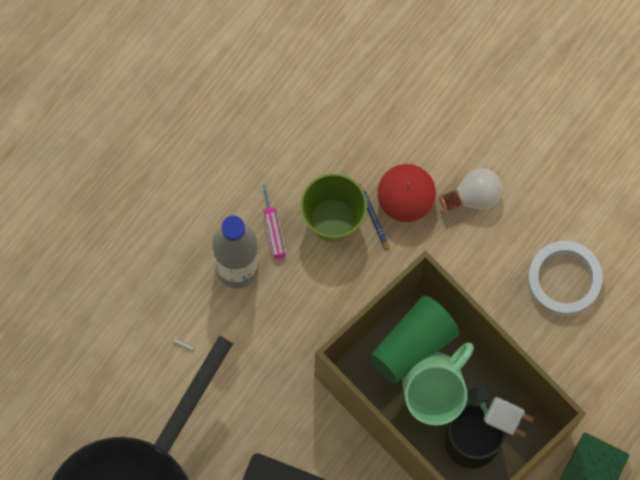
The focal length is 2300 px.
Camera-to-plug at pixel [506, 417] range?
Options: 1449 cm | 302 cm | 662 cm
302 cm
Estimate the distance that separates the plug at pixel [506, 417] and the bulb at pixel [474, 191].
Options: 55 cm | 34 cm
34 cm
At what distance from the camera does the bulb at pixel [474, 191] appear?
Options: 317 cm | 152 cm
317 cm
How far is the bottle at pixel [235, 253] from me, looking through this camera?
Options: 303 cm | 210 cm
303 cm
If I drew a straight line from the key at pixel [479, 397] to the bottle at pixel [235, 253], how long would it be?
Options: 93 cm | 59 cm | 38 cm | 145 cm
38 cm
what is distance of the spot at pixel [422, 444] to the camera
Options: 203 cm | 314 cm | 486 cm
314 cm
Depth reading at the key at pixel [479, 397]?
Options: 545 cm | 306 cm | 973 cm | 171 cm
306 cm
